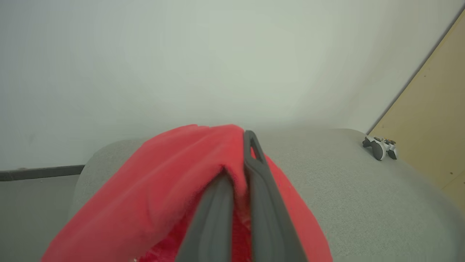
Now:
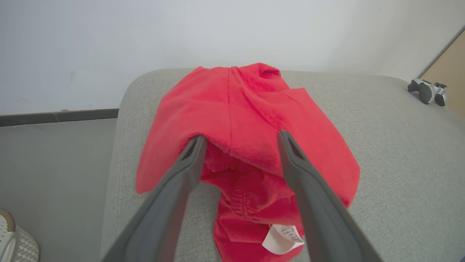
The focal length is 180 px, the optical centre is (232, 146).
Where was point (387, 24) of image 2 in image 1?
[338, 84]
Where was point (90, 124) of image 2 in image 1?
[49, 182]
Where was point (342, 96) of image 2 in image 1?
[298, 163]
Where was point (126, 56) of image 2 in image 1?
[93, 117]
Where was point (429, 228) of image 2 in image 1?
out of view
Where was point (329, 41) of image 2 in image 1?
[290, 100]
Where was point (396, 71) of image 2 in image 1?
[352, 119]
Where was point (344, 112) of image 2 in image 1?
[299, 184]
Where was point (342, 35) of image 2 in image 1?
[301, 95]
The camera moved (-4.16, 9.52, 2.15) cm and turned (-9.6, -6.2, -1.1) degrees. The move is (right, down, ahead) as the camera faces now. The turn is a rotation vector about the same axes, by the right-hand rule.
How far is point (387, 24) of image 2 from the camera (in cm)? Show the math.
In image 1: (338, 84)
Lens distortion: too large to triangulate
Depth by eye ≈ 74.5 cm
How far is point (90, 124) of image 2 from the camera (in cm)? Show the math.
In image 1: (49, 182)
Lens distortion: too large to triangulate
Depth by eye ≈ 74.2 cm
